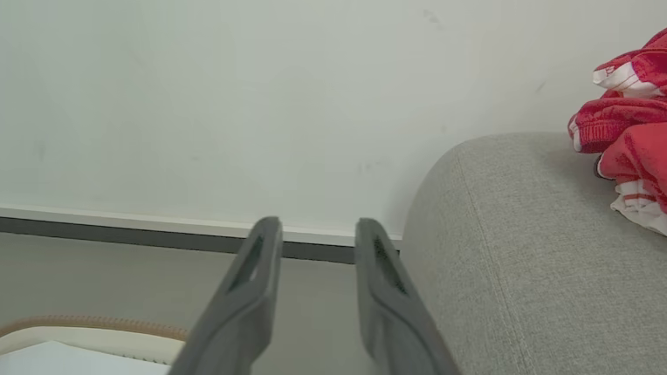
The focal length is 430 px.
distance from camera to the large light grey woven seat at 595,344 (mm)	241
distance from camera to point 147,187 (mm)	745
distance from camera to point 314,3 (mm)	566
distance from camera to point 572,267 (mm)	292
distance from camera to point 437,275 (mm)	376
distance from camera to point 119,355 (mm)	483
